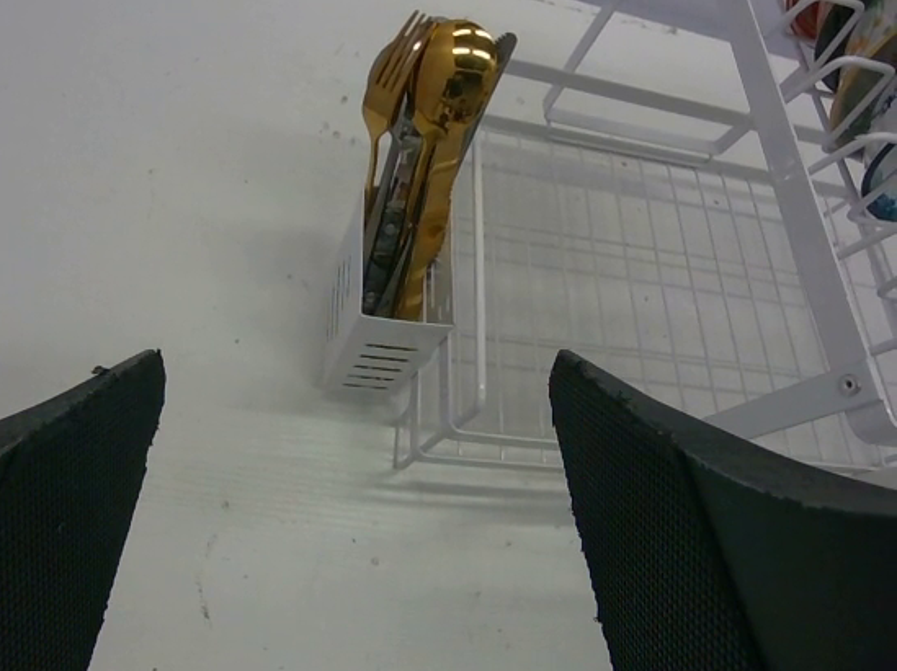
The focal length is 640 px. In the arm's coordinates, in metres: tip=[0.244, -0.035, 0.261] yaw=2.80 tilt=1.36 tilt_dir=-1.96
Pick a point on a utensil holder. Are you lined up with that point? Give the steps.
Utensil holder: at (371, 353)
Where the gripper would land if lowered straight down: (261, 543)
Error right in the picture ≈ 0.045 m
Error up in the picture ≈ 0.091 m
Picture right, in the arm's axes = (cos(yaw), sin(yaw)) = (cos(2.80), sin(2.80)) = (-0.942, 0.335)
Picture up, in the arm's axes = (-sin(yaw), cos(yaw)) = (-0.335, -0.942)
Move = error right × picture right + error up × picture up = 0.045 × (-0.942, 0.335) + 0.091 × (-0.335, -0.942) = (-0.073, -0.071) m
Goal = tip + move = (0.244, -0.035) + (-0.073, -0.071) = (0.171, -0.106) m
Distance to move = √((-0.073)² + (-0.071)²) = 0.102 m
Lined up (within 0.02 m)? 0.102 ≥ 0.02, so no
